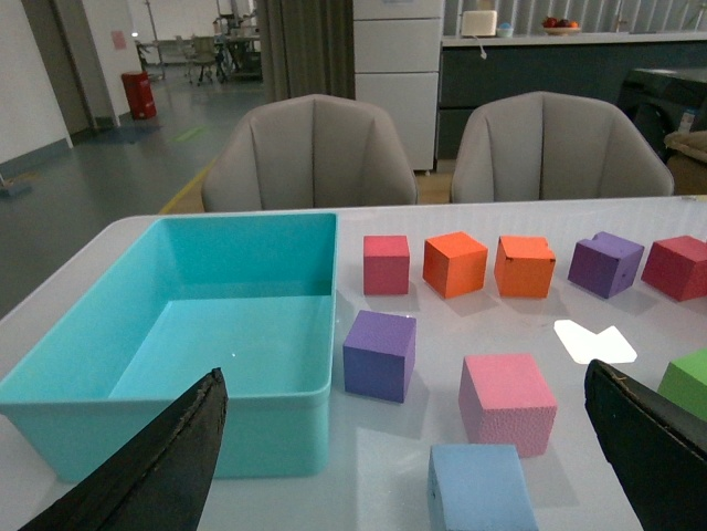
How far is it from the spot at pixel <702, 230> over to the teal bin at <276, 431>?
Answer:
The distance of the spot at pixel <702, 230> from the teal bin at <276, 431> is about 79.2 cm.
How far is it from the spot at pixel <507, 334> over to the spot at pixel <283, 345>?
Answer:
The distance of the spot at pixel <507, 334> from the spot at pixel <283, 345> is about 25.9 cm.
How far is it from the spot at pixel <303, 146> over to the spot at pixel <360, 190>?
Answer:
The distance of the spot at pixel <303, 146> from the spot at pixel <360, 190> is about 17.5 cm.
How far is it from the spot at pixel <590, 230> over to the spot at pixel <531, 115>?
Answer:
The distance of the spot at pixel <590, 230> from the spot at pixel <531, 115> is about 38.2 cm.
What's the z-distance of the teal bin at <276, 431> from the camera?
Answer:
The distance from the camera to the teal bin at <276, 431> comes out to 31.8 cm.
Do you think the spot at pixel <702, 230> or the spot at pixel <360, 190> is closer to the camera?
Answer:
Out of the spot at pixel <702, 230> and the spot at pixel <360, 190>, closest to the camera is the spot at pixel <702, 230>.
